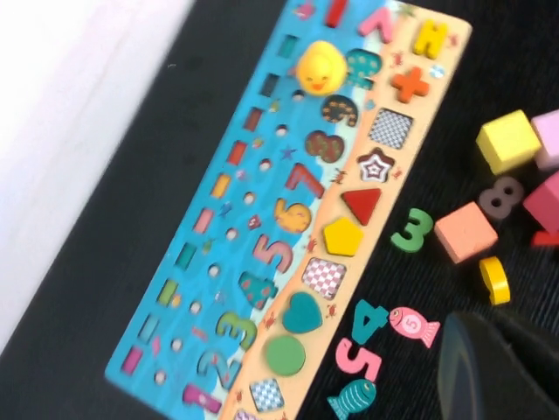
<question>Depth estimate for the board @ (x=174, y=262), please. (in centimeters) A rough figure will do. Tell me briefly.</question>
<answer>The z-distance from the camera to the board @ (x=174, y=262) is 51 centimeters.</answer>
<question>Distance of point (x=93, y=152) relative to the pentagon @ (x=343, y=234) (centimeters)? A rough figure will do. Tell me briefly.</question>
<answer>Taking depth into account, the pentagon @ (x=343, y=234) and point (x=93, y=152) are 27 centimeters apart.</answer>
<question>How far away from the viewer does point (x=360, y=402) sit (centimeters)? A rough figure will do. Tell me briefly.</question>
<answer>In camera coordinates, point (x=360, y=402) has a depth of 44 centimeters.</answer>
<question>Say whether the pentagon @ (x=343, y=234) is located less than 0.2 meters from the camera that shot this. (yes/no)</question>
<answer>no</answer>
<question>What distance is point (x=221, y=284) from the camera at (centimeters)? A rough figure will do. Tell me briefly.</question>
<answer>From the viewpoint of this photo, point (x=221, y=284) is 50 centimeters away.</answer>
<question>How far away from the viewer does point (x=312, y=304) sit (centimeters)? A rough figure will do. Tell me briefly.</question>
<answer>Point (x=312, y=304) is at a depth of 47 centimeters.</answer>
